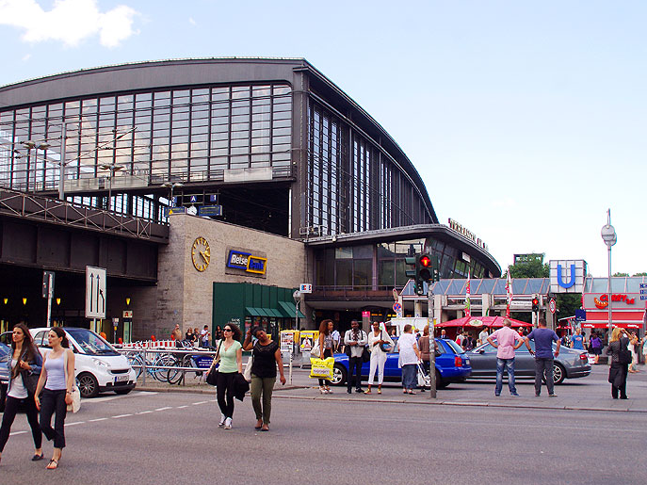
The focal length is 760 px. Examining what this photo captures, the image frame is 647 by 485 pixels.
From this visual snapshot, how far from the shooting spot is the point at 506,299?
50.1 metres

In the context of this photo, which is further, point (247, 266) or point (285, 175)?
point (285, 175)

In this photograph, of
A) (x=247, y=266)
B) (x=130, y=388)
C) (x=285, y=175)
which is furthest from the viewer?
(x=285, y=175)

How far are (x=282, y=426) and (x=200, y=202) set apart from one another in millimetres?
50280

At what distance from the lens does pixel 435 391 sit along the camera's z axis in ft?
60.2

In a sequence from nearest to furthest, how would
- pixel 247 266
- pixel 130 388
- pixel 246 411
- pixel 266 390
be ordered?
pixel 266 390
pixel 246 411
pixel 130 388
pixel 247 266

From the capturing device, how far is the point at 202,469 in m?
8.80

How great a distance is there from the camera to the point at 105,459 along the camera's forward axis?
9.50 meters

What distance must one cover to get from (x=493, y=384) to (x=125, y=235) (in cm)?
2247

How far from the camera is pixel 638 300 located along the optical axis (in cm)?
5109

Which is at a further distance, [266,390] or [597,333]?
[597,333]

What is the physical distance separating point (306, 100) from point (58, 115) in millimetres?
22844

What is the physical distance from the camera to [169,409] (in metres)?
16.0

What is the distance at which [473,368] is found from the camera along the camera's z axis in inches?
984

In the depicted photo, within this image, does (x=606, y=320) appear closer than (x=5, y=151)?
Yes

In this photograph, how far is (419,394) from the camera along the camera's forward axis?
65.9 feet

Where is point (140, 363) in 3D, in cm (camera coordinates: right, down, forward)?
(-563, 374, 2321)

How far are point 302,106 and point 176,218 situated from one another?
20.4 meters

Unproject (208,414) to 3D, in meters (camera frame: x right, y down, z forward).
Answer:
(-2.26, 3.39, 14.91)

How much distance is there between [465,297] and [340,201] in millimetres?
18998

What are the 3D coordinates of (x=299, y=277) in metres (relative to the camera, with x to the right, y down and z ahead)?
(-1.83, 2.68, 58.84)

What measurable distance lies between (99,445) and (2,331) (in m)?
38.8

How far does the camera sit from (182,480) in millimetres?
8132
